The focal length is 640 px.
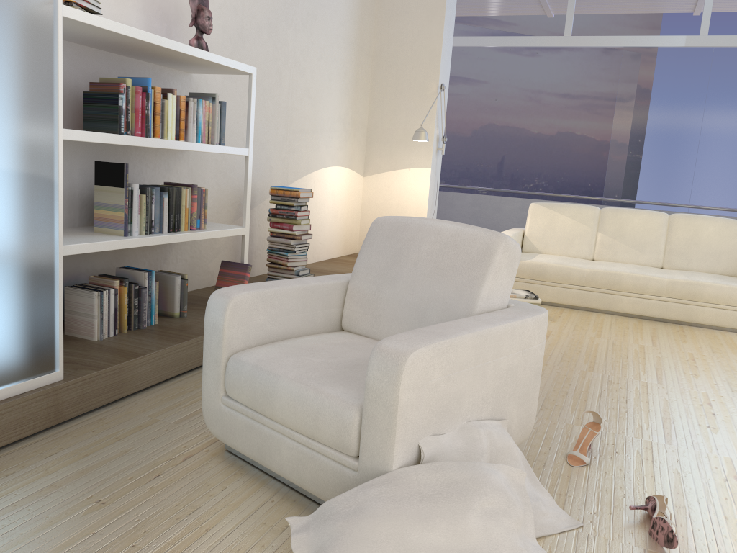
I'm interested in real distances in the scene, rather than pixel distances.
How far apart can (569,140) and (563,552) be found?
1324 cm

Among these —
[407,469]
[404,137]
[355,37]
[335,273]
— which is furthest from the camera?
[404,137]

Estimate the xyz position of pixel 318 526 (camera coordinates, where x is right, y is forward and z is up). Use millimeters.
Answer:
(-128, 1629, -638)

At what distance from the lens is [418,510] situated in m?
1.61

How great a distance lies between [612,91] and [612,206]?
7085 millimetres

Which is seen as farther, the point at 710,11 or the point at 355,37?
the point at 710,11

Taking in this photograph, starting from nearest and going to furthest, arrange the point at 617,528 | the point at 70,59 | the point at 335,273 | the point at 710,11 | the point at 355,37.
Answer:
the point at 617,528 → the point at 70,59 → the point at 335,273 → the point at 355,37 → the point at 710,11

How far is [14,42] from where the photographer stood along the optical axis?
2033 mm

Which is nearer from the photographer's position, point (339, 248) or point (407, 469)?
point (407, 469)

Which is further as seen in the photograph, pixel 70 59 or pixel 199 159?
pixel 199 159

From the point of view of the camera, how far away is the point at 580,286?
5.32 m

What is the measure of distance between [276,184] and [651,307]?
3148 millimetres

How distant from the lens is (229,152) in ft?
11.7

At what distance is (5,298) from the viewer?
2126mm

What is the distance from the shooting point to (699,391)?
11.2 feet

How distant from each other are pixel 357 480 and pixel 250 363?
0.56 m

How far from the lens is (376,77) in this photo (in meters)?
6.36

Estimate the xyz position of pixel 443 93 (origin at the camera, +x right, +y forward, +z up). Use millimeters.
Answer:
(745, 6322, 1807)

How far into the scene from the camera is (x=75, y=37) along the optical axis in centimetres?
289

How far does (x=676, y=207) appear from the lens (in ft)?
25.7

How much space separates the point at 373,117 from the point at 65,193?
3.82 m

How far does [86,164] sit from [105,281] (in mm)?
643

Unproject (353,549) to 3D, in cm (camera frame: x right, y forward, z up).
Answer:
(-4, 152, -65)
